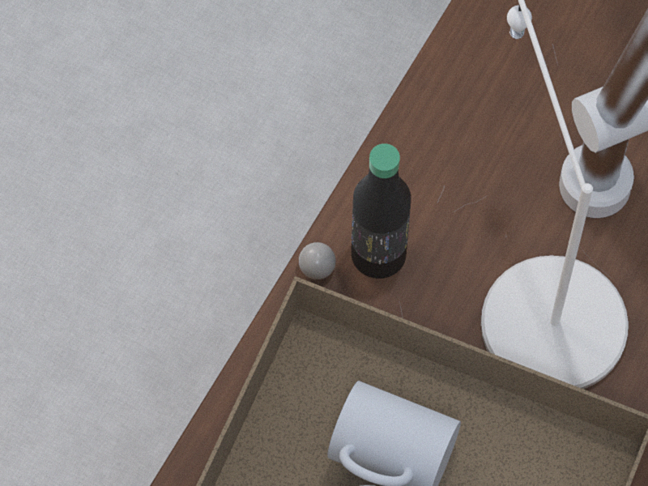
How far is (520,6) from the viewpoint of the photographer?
2.193 metres

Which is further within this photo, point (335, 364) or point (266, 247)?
point (266, 247)

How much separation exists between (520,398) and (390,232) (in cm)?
22.8

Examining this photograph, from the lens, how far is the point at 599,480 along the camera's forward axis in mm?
2411

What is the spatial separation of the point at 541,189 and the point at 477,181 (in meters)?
0.071

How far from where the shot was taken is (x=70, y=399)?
11.088 ft

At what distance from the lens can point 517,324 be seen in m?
2.472

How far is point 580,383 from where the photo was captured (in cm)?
244.4

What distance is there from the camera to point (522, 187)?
2.555 meters

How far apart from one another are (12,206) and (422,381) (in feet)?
3.989

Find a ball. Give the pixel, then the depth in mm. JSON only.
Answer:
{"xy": [317, 261], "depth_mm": 2475}

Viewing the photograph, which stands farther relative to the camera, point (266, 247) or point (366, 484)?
point (266, 247)

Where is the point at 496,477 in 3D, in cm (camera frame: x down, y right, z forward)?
(24.3, 17.9, 241.2)

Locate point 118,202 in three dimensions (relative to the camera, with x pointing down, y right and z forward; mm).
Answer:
(-62, -310, 3513)

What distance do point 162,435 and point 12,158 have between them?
1.667 feet

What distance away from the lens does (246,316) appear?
3.436 m

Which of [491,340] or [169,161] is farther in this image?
[169,161]

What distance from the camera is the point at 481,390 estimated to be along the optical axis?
2.452m

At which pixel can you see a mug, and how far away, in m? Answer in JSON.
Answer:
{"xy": [392, 439], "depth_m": 2.341}
